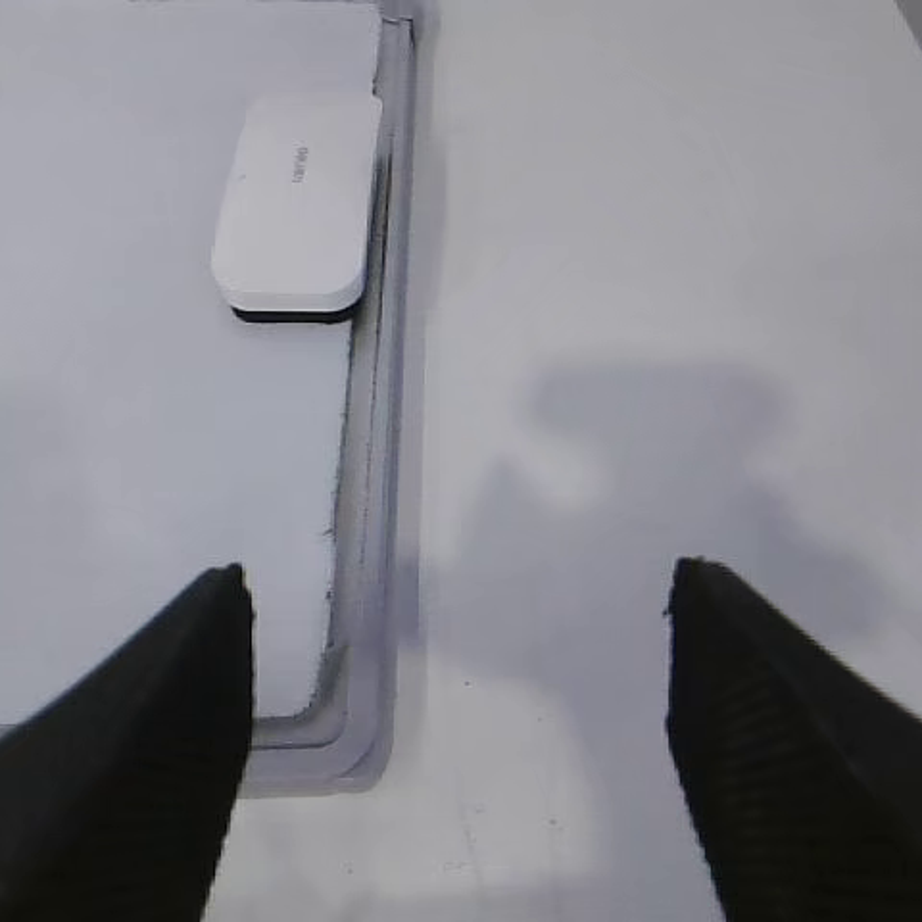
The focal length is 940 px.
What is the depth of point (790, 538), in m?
0.347
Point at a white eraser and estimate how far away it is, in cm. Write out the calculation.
Pixel: (296, 206)
Opposite edges: (225, 197), (369, 212)
Apparent span = sqrt((369 - 225)**2 + (212 - 197)**2) = 145 px
True span ~ 6.2 cm
Depth = focal length * true span / apparent span = 940 * 6.2 / 145 = 40.2 cm
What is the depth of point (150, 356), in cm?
38.6
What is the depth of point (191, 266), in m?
0.418
